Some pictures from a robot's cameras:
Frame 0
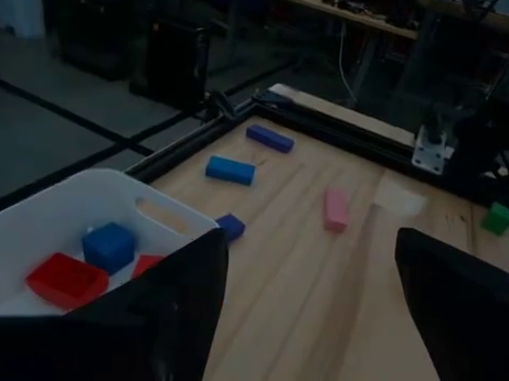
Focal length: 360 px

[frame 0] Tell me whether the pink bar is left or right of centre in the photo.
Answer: right
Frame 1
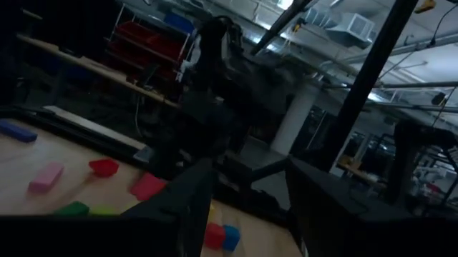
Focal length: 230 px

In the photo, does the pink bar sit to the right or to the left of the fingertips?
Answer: left
